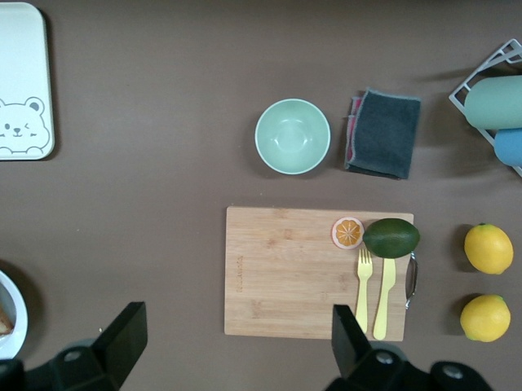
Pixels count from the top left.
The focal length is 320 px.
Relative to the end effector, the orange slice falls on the right.
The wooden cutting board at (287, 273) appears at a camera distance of 56.6 centimetres.
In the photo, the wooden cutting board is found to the right of the gripper.
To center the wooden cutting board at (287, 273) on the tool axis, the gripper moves 5.8 centimetres right and 12.3 centimetres down.
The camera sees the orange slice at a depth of 55.1 centimetres.
